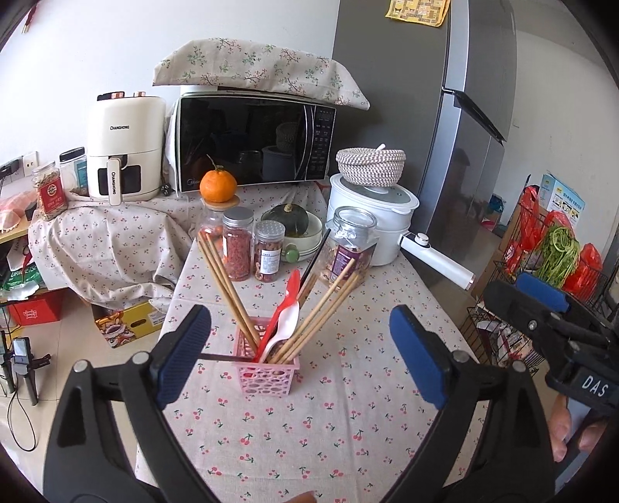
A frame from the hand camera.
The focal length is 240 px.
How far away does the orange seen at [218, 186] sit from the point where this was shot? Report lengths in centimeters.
47.2
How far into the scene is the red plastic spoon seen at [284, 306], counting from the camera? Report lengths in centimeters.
26.4
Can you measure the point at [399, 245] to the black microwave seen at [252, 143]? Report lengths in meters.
0.457
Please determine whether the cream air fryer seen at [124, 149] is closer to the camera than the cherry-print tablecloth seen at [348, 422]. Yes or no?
no
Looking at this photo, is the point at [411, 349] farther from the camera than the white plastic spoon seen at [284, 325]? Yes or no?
no
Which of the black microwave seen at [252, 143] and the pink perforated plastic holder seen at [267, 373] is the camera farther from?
black microwave
